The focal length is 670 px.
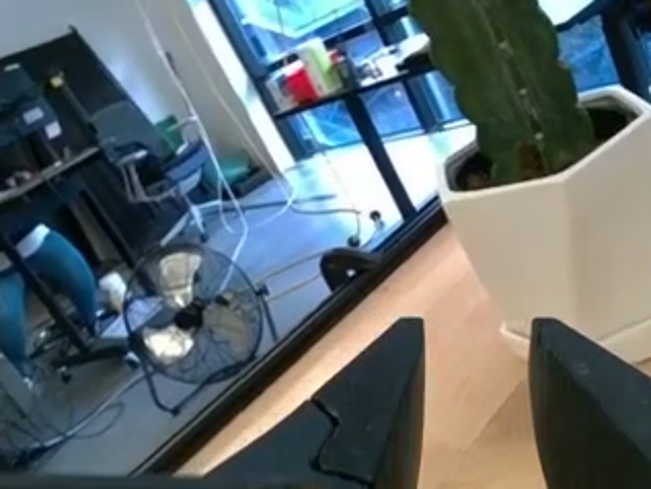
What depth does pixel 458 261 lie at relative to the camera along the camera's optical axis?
620mm

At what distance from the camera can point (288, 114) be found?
3004 millimetres

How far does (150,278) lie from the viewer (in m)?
2.83

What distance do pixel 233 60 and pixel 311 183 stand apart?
1.15 meters

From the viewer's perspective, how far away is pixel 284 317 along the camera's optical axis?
2923mm

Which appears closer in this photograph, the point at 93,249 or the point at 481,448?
the point at 481,448

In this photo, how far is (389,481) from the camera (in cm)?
6.7

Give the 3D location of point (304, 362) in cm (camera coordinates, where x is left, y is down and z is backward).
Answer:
(1.6, 10.4, -59.9)

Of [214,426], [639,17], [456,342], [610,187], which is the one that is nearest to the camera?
[610,187]

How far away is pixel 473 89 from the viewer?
37.5 centimetres

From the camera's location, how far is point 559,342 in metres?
0.09

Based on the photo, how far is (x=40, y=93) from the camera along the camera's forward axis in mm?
3373

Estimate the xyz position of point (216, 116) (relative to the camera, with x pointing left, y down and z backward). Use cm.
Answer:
(77.9, -94.3, -500.0)

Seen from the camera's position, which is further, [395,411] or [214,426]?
[214,426]

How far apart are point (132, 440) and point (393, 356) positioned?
280.8 centimetres

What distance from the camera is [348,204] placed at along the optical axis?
12.970 ft

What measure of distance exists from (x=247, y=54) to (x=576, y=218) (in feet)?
16.17

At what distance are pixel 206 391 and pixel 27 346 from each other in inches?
40.28

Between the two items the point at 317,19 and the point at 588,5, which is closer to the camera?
the point at 588,5

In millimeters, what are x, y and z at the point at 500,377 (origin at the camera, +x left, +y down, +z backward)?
(-118, 89, -438)

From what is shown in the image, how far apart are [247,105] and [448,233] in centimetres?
453.7

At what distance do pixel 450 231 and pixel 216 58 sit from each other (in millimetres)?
4557

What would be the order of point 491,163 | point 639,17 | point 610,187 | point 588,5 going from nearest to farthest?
point 610,187 → point 491,163 → point 588,5 → point 639,17
